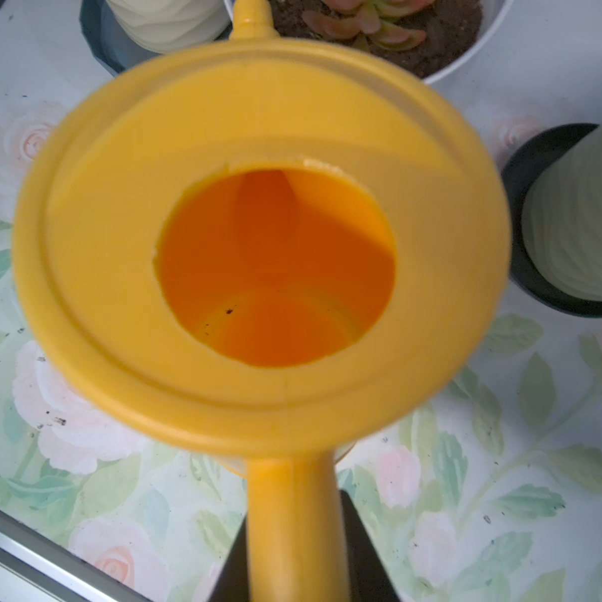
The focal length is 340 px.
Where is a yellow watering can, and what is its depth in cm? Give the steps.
Location: (322, 155)
Edge pixels: (26, 180), (437, 390)
Span in the image = √((437 - 26)² + (390 - 180)²) = 462 px
Physical span ≈ 8.0 cm
Depth = focal length · physical span / span in the image = 340 · 8.0 / 462 = 5.9 cm
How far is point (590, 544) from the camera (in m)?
0.230
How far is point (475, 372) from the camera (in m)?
0.244
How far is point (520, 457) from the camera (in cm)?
23.7
